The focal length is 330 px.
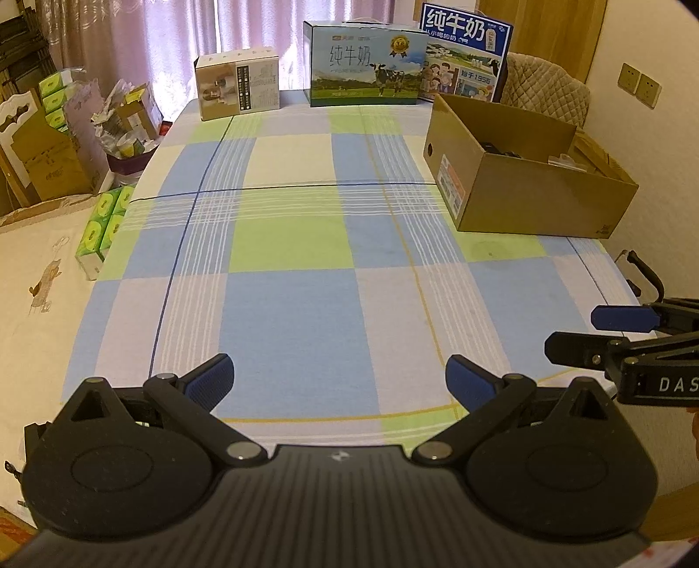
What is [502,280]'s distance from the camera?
1.245 ft

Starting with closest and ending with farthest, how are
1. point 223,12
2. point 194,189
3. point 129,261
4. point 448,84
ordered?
point 129,261 → point 194,189 → point 448,84 → point 223,12

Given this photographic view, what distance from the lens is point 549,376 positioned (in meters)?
0.30

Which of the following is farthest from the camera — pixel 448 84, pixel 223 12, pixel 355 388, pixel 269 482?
pixel 223 12

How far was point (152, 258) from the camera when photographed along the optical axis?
37.1 cm

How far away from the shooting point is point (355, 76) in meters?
0.60

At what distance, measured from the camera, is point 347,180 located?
48.3cm

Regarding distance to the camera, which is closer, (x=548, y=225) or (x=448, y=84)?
(x=548, y=225)

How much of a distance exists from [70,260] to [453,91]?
3.552ft

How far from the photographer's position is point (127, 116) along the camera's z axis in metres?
0.85

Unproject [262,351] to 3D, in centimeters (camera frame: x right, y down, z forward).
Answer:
(-7.8, 6.7, 30.9)

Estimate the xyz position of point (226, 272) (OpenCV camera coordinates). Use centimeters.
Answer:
(-13.5, -1.2, 36.6)

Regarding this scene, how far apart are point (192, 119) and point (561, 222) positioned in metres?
0.74

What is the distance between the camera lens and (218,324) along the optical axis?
324mm

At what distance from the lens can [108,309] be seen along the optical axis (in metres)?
0.32

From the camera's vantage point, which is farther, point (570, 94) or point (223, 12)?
point (223, 12)

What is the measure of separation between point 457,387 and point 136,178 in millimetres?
1245

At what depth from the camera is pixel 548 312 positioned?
351mm

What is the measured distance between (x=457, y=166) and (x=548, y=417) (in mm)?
402

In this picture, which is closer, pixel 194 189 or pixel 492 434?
pixel 492 434

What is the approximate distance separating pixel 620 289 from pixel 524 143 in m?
0.31

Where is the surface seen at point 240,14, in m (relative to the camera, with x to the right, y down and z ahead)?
(-0.440, -1.166, 1.014)

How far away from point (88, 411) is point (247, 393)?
22.4 centimetres
